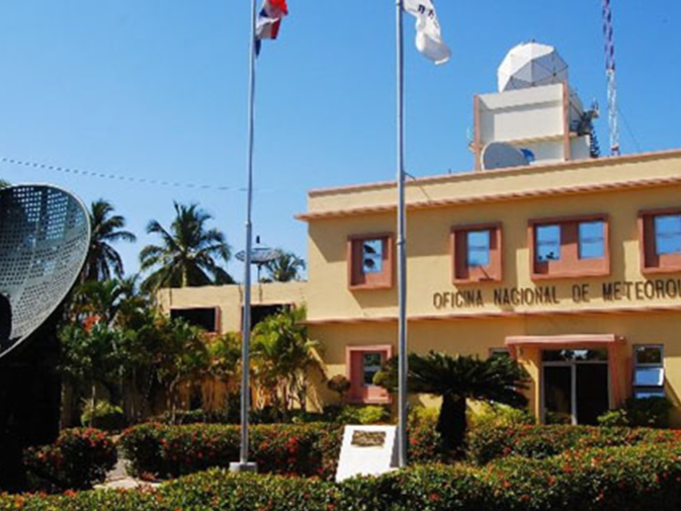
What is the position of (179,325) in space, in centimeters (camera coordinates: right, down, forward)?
(-530, 230, 2945)

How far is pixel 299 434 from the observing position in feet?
52.2

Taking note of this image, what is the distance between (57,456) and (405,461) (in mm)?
5342

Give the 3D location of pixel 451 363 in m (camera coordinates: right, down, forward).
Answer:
(2.18, 2.13, 17.63)

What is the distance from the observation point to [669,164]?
22728 mm

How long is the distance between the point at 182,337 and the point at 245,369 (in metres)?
13.1

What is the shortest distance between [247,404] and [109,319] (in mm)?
15681

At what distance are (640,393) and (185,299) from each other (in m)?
17.4

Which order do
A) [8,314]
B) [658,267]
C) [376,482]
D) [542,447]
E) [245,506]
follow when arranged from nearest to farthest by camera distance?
[245,506], [376,482], [8,314], [542,447], [658,267]

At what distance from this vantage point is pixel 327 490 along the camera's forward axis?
23.4ft

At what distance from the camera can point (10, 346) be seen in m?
8.86

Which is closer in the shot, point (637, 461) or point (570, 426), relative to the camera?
point (637, 461)

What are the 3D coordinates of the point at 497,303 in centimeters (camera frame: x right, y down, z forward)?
(424, 129, 2435)

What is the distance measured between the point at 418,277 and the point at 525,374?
7066mm

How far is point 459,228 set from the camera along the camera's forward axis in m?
25.0

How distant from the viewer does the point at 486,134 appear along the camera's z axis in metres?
38.6

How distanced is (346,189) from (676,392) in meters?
10.8

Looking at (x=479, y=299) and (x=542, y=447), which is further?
(x=479, y=299)

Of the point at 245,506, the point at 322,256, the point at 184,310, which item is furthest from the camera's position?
the point at 184,310

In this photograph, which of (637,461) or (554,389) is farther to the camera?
(554,389)

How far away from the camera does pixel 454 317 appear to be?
24.7 metres

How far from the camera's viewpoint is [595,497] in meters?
9.08

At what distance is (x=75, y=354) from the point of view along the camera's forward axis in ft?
92.0
